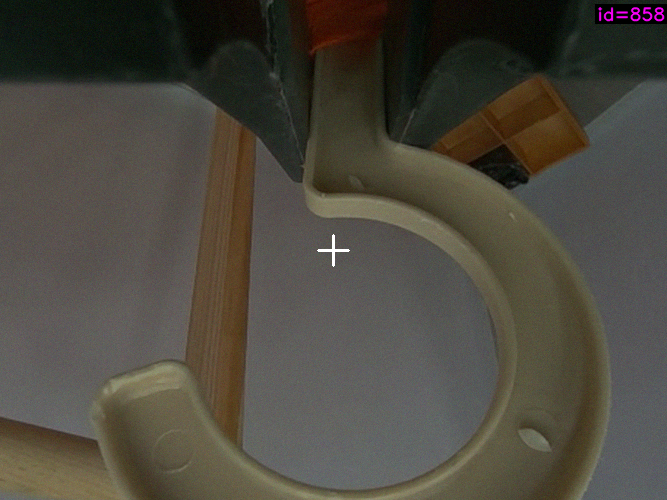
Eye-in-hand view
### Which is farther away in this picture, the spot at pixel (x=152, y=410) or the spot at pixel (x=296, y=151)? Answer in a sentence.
Of the spot at pixel (x=152, y=410) and the spot at pixel (x=296, y=151), the camera is farther from the spot at pixel (x=296, y=151).

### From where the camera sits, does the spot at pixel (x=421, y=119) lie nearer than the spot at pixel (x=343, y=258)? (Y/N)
Y.

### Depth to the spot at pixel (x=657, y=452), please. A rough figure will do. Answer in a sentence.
The camera is separated from the spot at pixel (x=657, y=452) by 0.65 m.

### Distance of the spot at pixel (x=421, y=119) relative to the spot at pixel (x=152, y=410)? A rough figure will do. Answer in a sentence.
The spot at pixel (x=152, y=410) and the spot at pixel (x=421, y=119) are 0.07 m apart.

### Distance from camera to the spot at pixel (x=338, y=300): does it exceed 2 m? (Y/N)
N.

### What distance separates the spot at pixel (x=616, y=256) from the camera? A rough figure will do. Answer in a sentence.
Seen from the camera, the spot at pixel (x=616, y=256) lies at a depth of 0.78 m.

